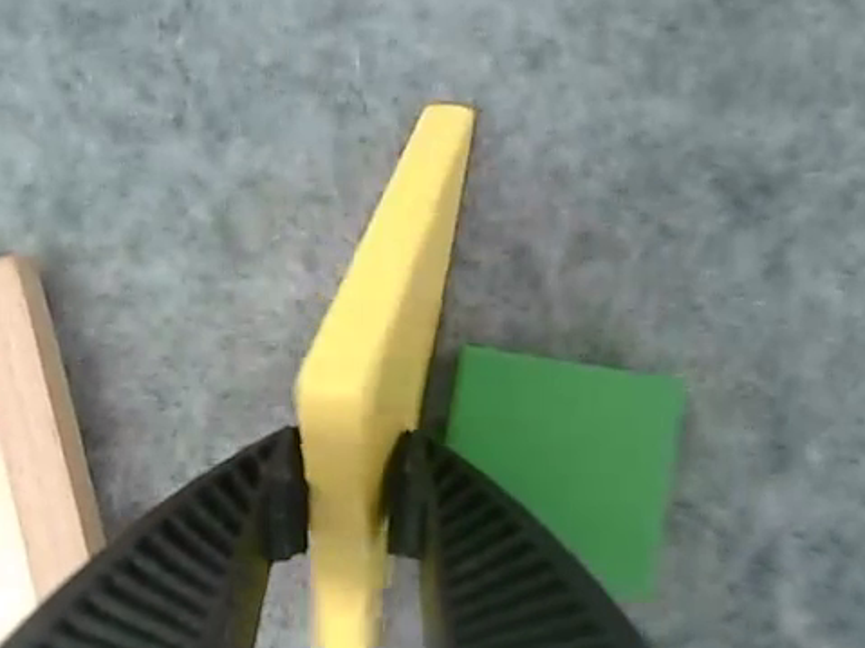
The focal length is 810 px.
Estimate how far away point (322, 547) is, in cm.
12.1
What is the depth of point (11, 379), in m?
0.13
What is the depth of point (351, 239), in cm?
14.3
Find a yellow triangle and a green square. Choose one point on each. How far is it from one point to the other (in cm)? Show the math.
Yellow triangle: at (367, 360), depth ≈ 10.4 cm
Green square: at (573, 437), depth ≈ 12.8 cm
Gap across the image ≈ 3.5 cm
Depth gap = 12.8 - 10.4 = 2.4 cm
Total distance = √(gap across the image² + depth gap²) = √(3.5² + 2.4²) = 4.2 cm
